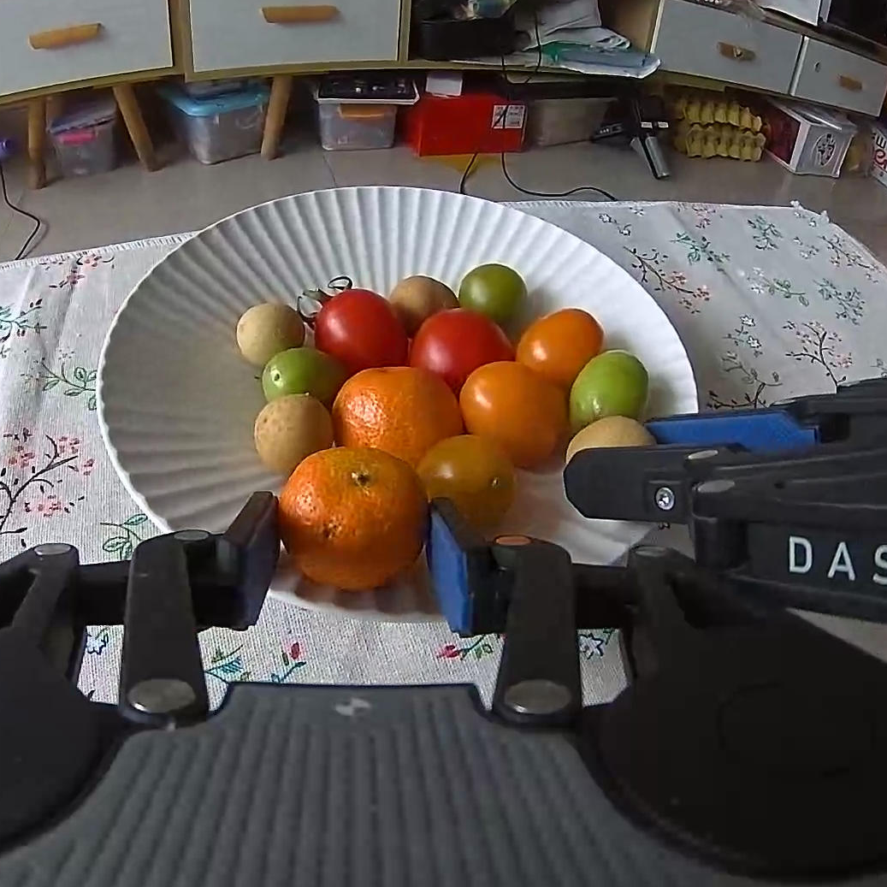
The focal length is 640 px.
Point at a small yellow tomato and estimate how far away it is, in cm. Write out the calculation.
Pixel: (470, 476)
Opposite edges: (432, 448), (511, 506)
Size in pixels = √((511 − 432)² + (506 − 448)²) = 98 px
True size ≈ 2.8 cm
Depth = focal length × true size / size in pixels = 640 × 2.8 / 98 = 18.3 cm
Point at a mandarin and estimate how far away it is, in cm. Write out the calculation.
Pixel: (351, 517)
Opposite edges: (353, 447), (353, 591)
Size in pixels = 591 − 447 = 144 px
True size ≈ 3.4 cm
Depth = focal length × true size / size in pixels = 640 × 3.4 / 144 = 15.1 cm
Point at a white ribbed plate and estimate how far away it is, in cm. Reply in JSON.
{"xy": [166, 395], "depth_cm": 21.1}
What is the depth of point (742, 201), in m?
1.161
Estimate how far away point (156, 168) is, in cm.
111.6
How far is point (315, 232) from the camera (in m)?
0.283
